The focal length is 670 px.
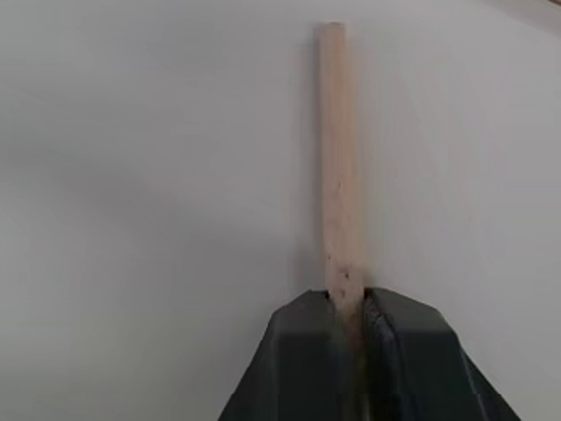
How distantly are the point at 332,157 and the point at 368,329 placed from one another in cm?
2.7

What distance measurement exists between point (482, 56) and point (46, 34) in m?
0.071

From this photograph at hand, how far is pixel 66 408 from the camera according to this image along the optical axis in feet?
0.295

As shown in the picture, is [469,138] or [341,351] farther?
[469,138]

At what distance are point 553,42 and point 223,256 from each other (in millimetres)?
64

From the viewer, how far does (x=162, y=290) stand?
95 millimetres

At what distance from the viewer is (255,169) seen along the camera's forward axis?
0.101 m

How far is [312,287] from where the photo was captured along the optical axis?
96 millimetres

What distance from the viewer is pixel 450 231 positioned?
96mm

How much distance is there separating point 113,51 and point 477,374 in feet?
0.247

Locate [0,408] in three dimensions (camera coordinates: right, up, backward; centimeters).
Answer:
(-3.9, -2.7, -9.1)

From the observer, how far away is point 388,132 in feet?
0.345

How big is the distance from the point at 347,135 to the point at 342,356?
0.127 ft

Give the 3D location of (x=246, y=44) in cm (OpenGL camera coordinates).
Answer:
(-0.5, 2.6, -11.0)

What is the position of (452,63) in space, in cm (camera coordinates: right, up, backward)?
(2.8, 2.4, -11.0)

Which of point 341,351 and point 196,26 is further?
point 196,26

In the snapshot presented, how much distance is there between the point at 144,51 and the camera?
110mm

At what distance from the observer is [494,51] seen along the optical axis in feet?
0.363

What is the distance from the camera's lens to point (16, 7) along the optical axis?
11.5 centimetres
